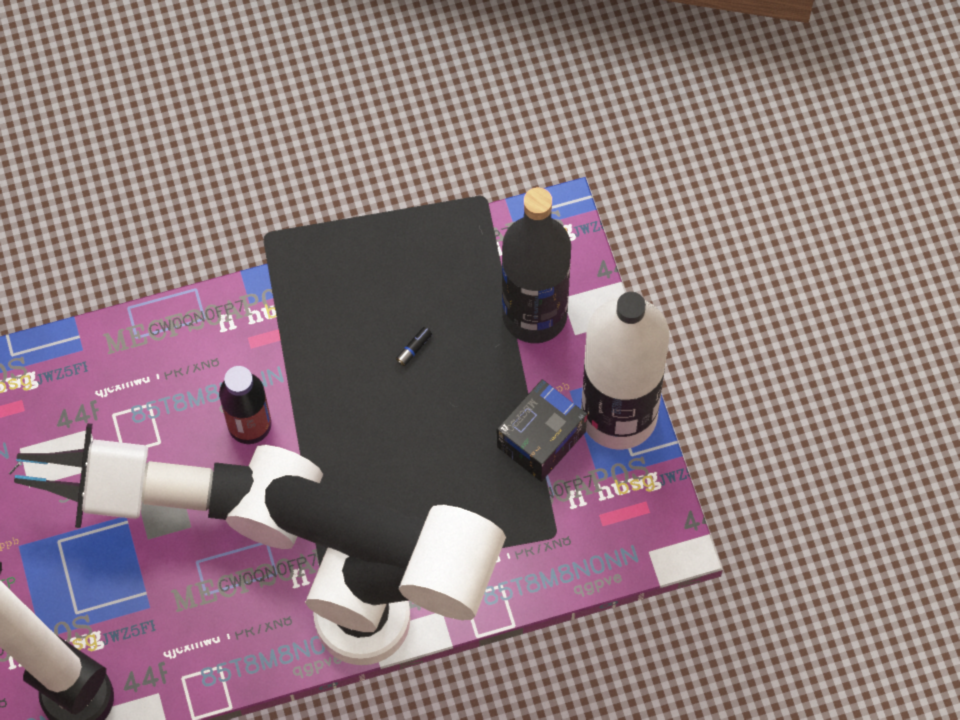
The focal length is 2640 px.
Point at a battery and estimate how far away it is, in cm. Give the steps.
Position in the image: (414, 346)
Opposite edges: (399, 363), (428, 329)
Size in the image = √((428 - 399)² + (363 - 329)²) = 45 px
Real size ≈ 5.3 cm
Distance from the camera = focal length · real size / size in the image = 2640 · 5.3 / 45 = 310.9 cm
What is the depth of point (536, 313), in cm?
297.3
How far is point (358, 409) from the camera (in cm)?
302.5
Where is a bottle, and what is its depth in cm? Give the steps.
Position in the image: (624, 371)
Opposite edges: (584, 367), (663, 373)
Size in the image = √((663 - 584)² + (373 - 367)²) = 79 px
Real size ≈ 8.6 cm
Distance from the camera = focal length · real size / size in the image = 2640 · 8.6 / 79 = 287.4 cm
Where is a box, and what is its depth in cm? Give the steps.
Position in the image: (541, 430)
Opposite edges: (515, 460), (568, 399)
Size in the image = √((568 - 515)² + (460 - 399)²) = 81 px
Real size ≈ 9.1 cm
Distance from the camera = focal length · real size / size in the image = 2640 · 9.1 / 81 = 296.6 cm
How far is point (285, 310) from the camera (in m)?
3.073
